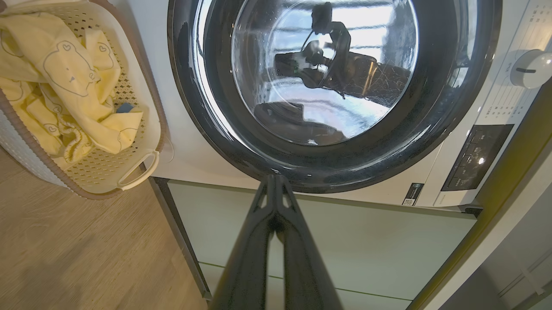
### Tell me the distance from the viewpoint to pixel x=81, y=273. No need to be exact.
~18 in

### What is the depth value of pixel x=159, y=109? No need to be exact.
~18 in

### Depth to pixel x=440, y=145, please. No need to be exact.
~16 in

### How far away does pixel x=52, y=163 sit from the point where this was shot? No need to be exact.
~11 in

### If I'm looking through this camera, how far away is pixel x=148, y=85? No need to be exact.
~17 in

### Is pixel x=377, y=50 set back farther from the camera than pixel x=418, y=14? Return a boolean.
true

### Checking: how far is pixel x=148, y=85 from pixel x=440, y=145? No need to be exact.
~24 in

